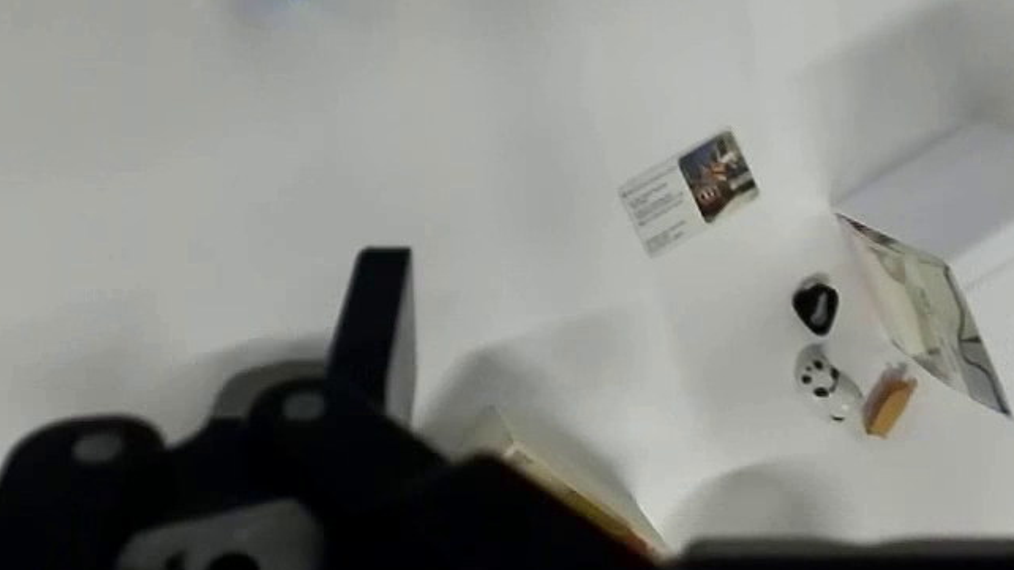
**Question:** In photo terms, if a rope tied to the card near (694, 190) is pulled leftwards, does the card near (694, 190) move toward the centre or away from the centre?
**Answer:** toward the centre

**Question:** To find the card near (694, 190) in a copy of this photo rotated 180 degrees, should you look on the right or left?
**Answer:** left

